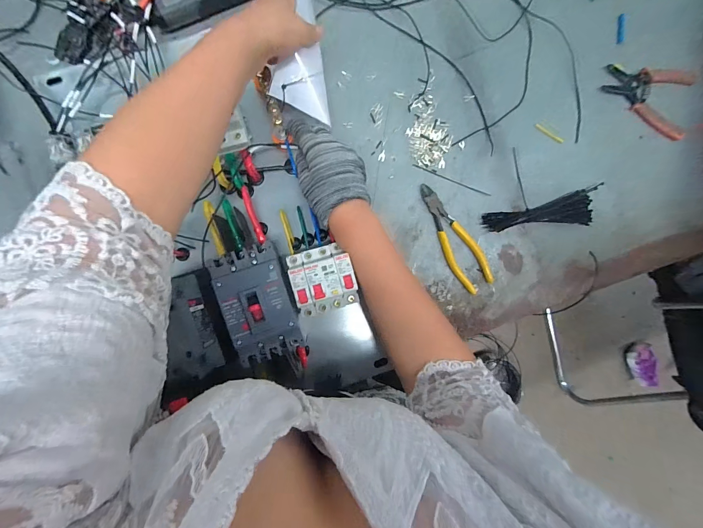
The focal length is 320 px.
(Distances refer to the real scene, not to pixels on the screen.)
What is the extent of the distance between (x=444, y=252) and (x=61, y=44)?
1.876 ft

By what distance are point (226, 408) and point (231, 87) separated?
258 millimetres

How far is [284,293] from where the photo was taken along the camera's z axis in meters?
0.363

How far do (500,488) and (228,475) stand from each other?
16.8 cm

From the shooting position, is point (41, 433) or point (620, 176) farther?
point (620, 176)

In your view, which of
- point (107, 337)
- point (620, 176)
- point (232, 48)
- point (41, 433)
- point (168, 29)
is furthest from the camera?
point (620, 176)

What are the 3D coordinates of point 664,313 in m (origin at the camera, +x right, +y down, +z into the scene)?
(0.765, 0.121, 0.787)

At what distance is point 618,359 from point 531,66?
127.0 cm

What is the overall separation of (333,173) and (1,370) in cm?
29.4

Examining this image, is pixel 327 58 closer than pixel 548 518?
No

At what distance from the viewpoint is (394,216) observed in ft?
1.509

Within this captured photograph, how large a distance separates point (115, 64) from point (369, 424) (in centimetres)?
51.2

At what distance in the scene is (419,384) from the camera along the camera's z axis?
33.9 cm

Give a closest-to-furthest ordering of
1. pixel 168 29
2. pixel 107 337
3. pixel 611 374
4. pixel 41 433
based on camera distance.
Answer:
pixel 41 433 → pixel 107 337 → pixel 168 29 → pixel 611 374

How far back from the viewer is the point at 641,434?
1118 millimetres

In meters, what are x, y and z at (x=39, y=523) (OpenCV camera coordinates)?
(-0.116, 0.096, 0.120)

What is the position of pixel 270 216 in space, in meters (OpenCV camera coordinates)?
(-0.108, -0.063, 0.430)

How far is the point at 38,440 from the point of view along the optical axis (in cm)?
12.2

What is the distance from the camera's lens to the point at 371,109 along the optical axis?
0.461 metres

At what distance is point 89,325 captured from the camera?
0.168m

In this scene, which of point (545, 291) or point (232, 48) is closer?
point (232, 48)

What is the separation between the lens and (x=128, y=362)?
175mm

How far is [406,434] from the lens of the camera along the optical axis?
22.0cm
